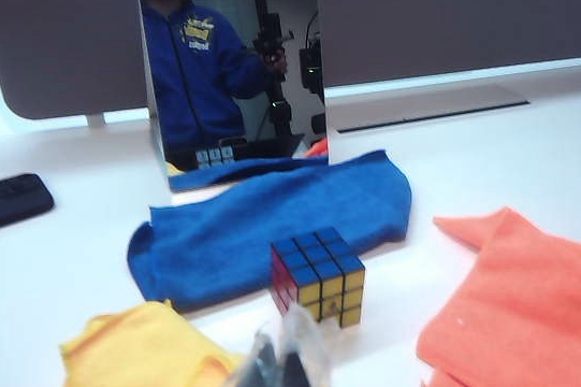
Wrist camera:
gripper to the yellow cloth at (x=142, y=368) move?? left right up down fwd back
left by 11.3 cm; down by 19.2 cm; forward by 15.4 cm
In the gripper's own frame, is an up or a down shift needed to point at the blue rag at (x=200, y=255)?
down
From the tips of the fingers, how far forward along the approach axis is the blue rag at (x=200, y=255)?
about 28.4 cm
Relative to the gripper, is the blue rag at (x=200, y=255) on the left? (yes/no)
yes
